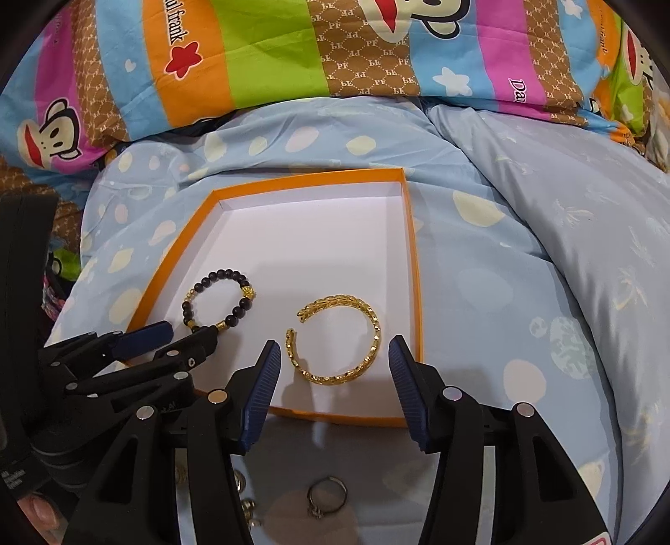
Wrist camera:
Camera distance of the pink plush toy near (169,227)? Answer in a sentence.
There isn't a pink plush toy in this view.
